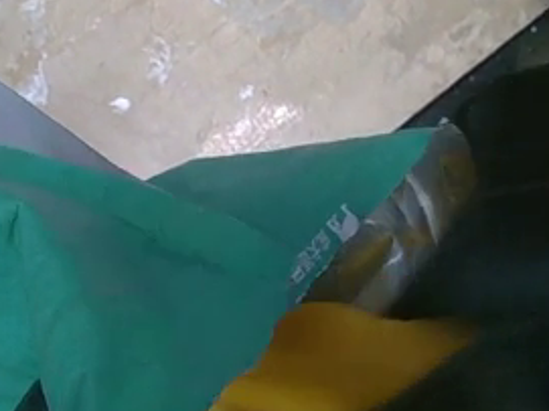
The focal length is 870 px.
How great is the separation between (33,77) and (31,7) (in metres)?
0.035

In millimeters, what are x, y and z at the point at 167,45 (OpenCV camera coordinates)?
(-58, -84, 460)

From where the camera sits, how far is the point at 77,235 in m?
0.141

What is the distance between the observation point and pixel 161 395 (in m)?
0.120

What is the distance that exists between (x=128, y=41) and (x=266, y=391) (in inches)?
12.33

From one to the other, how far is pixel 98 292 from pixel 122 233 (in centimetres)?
2.1

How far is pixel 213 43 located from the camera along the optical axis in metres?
0.470

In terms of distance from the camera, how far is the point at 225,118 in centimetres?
48.0

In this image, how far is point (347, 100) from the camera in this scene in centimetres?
50.8

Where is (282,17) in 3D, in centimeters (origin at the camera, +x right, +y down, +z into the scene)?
(0.2, -10.1, 48.4)

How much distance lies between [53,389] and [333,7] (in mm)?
405

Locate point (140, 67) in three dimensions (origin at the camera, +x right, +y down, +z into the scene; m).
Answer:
(-0.071, -0.072, 0.456)

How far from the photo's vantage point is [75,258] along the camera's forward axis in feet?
0.441

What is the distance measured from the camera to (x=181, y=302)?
13.8 cm

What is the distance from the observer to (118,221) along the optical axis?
152 mm

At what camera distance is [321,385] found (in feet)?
0.564
